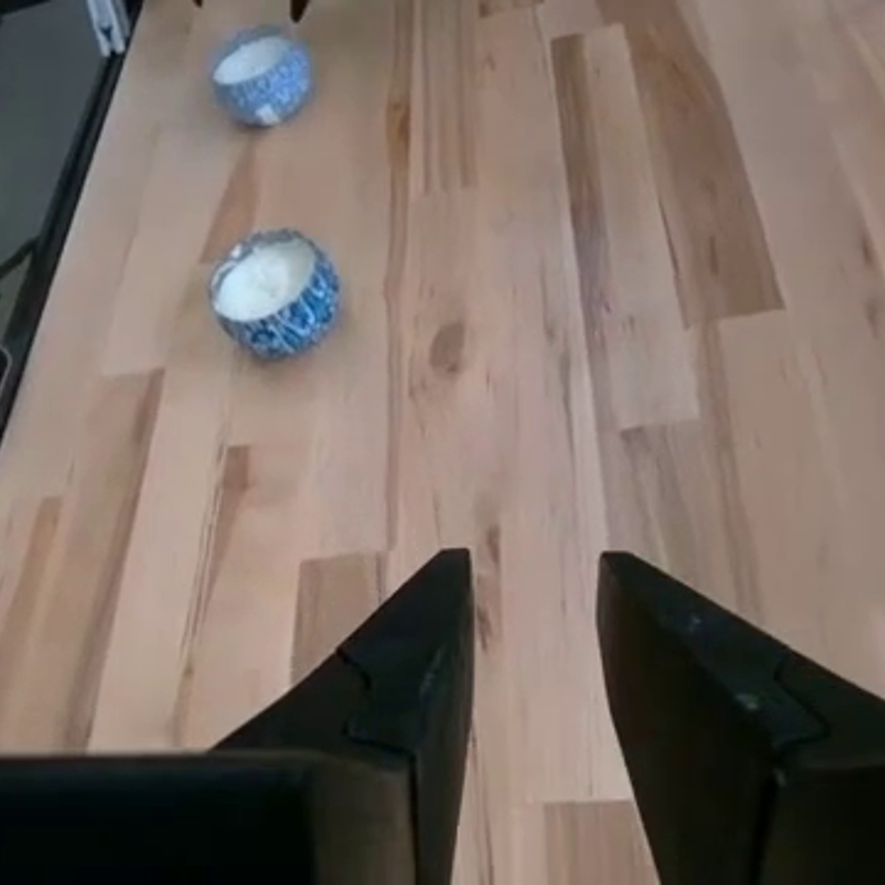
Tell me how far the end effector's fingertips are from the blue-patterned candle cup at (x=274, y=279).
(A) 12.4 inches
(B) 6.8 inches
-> (A)
